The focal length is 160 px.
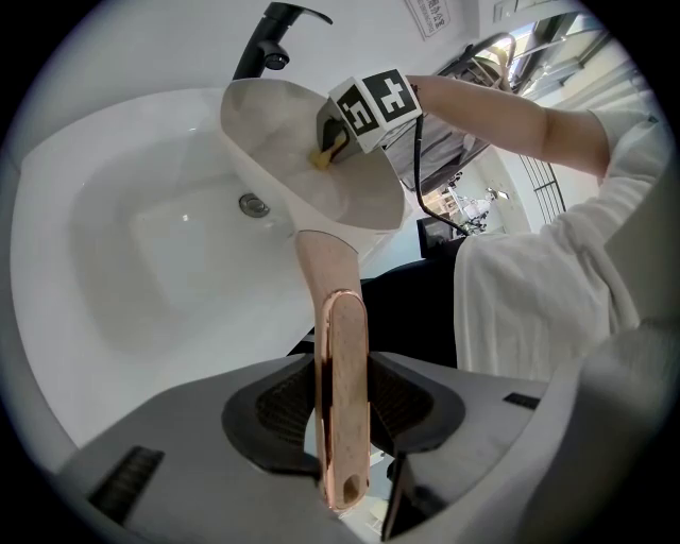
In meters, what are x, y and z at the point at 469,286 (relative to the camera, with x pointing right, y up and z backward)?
(0.177, -0.017, -0.189)

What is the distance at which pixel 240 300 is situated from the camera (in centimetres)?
22.3

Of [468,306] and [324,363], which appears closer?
[324,363]

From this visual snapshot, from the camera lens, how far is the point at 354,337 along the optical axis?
0.095 meters

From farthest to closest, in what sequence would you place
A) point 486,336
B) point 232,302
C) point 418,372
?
point 232,302 > point 486,336 > point 418,372

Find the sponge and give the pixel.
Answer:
(322,157)

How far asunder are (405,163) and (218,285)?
2.830 feet

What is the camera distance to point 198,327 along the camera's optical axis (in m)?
0.177

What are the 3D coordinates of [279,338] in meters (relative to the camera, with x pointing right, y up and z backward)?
(-0.098, -0.103, -0.236)

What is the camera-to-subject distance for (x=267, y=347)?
0.726 ft

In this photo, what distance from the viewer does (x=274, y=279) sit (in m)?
0.260

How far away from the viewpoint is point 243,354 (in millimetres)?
201

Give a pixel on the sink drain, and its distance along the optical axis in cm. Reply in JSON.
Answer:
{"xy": [252, 205], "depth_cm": 27.7}

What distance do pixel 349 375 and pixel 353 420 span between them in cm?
2.9

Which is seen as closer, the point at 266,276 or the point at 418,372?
the point at 418,372

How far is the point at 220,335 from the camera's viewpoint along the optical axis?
19.2 centimetres

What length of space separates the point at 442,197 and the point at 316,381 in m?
4.423

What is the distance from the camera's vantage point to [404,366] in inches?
2.71

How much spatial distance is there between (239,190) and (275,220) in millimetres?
100
